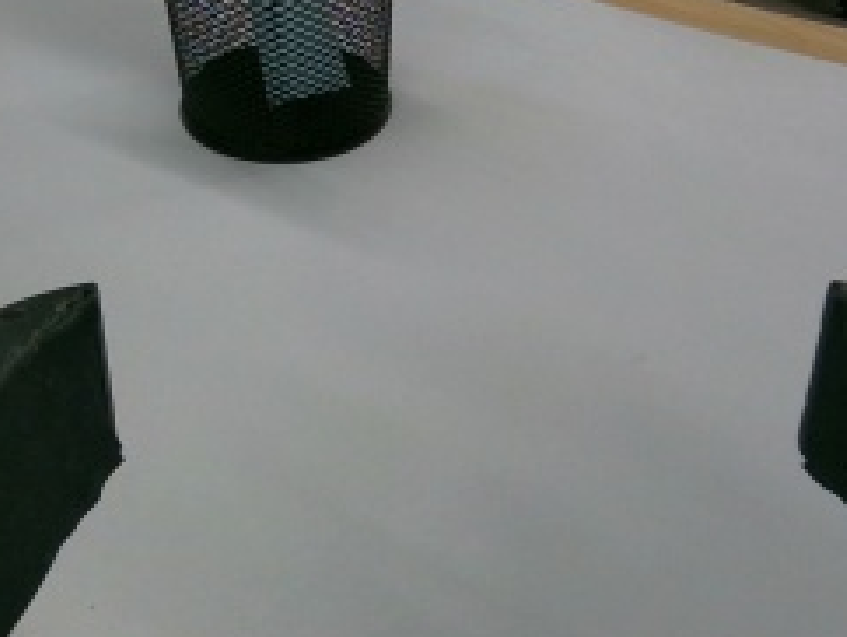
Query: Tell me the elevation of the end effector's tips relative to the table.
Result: The tips are 78 mm up.
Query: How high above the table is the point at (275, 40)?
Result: Its height is 46 mm.
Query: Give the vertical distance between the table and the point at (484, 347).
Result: Its height is 0 mm.
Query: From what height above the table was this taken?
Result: The camera is at 158 mm.
